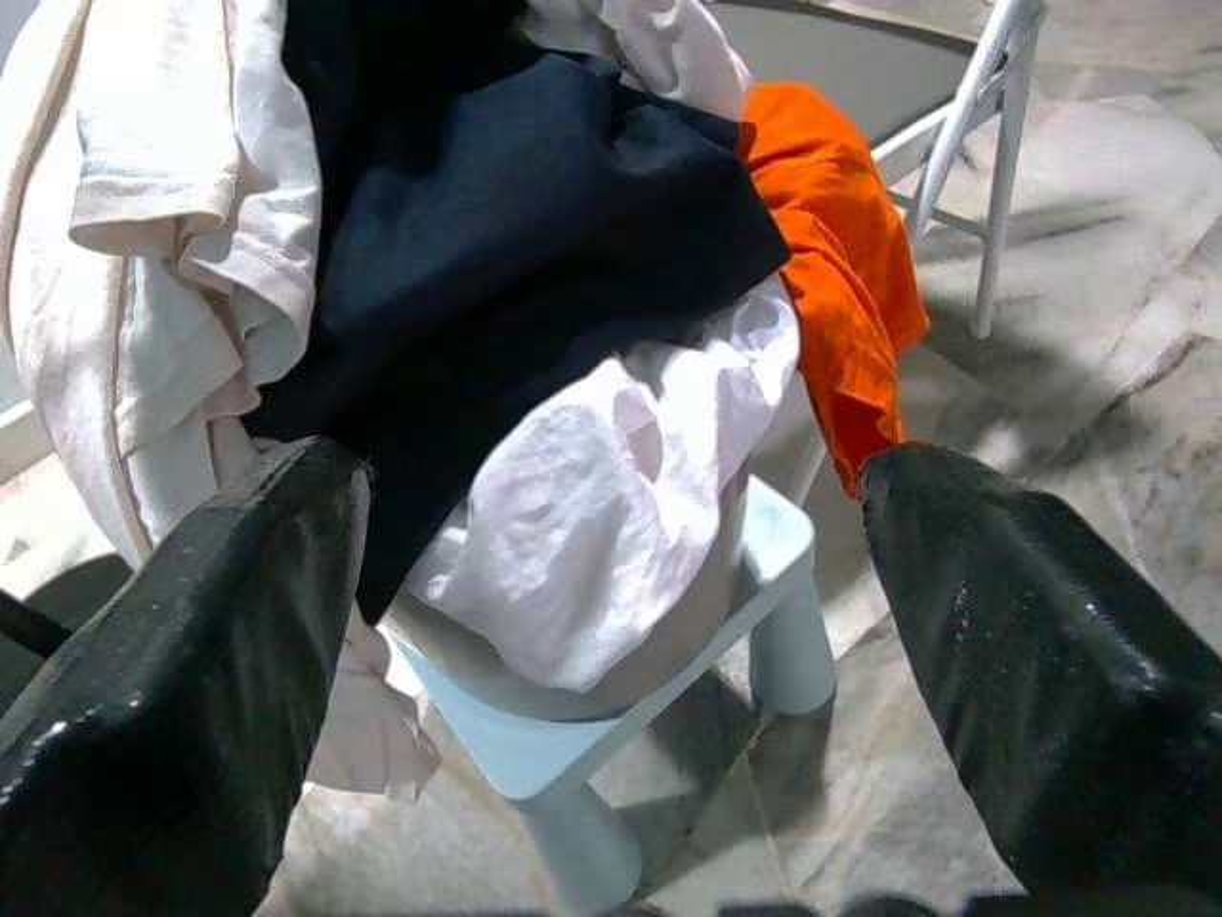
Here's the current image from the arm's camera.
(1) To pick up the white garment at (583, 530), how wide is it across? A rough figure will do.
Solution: 7 cm
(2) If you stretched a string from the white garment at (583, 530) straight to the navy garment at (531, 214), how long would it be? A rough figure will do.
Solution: 10 cm
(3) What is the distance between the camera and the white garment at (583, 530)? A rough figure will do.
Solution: 23 cm
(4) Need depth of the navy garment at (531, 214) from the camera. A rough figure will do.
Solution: 23 cm
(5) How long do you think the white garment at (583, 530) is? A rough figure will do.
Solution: 16 cm
